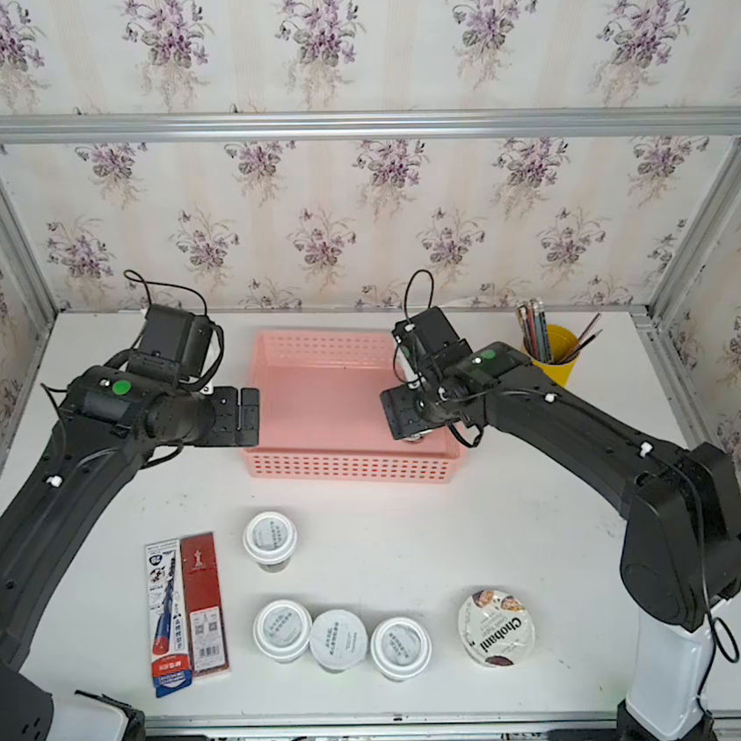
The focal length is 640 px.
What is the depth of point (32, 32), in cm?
87.6
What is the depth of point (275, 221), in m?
1.13
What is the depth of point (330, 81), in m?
0.94
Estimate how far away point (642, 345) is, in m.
1.19
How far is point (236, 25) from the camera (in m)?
0.88
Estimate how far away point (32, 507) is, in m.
0.46
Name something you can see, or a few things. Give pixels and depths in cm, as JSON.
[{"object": "pencils in cup", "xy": [533, 317], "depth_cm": 99.8}, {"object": "red pencil box", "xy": [207, 625], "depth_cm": 84.3}, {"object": "wide Chobani yogurt cup", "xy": [497, 628], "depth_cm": 80.8}]
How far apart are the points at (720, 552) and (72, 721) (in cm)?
54.7
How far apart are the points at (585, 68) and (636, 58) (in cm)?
7.2
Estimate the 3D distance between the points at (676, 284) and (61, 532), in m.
1.16
